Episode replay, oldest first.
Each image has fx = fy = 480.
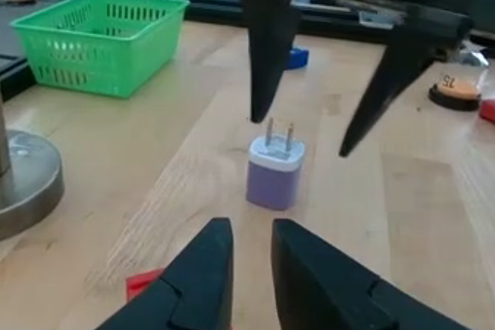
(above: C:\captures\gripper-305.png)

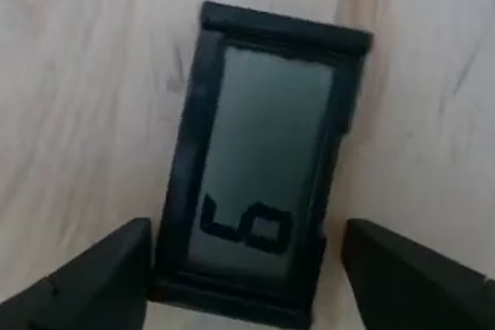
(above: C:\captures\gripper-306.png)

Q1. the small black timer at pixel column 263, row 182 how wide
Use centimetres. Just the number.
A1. 2.9

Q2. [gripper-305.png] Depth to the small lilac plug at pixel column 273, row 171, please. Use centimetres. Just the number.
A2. 26.7

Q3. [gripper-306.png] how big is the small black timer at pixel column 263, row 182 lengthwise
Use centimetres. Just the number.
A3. 5.5

